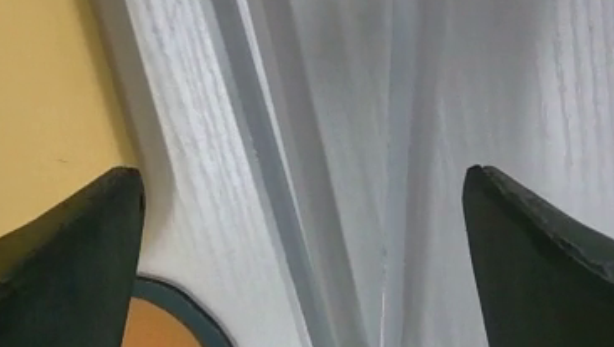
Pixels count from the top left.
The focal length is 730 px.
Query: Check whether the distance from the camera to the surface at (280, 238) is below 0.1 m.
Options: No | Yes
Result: No
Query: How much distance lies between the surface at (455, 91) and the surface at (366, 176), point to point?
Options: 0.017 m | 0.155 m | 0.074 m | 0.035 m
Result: 0.035 m
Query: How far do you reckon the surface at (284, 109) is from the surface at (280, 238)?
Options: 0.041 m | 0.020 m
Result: 0.041 m
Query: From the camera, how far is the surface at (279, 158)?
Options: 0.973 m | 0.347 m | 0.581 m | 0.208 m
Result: 0.208 m
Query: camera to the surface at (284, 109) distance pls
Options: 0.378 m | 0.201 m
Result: 0.201 m
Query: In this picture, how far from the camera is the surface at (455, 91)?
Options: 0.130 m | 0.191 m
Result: 0.191 m
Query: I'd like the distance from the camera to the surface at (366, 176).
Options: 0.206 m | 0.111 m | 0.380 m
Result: 0.206 m
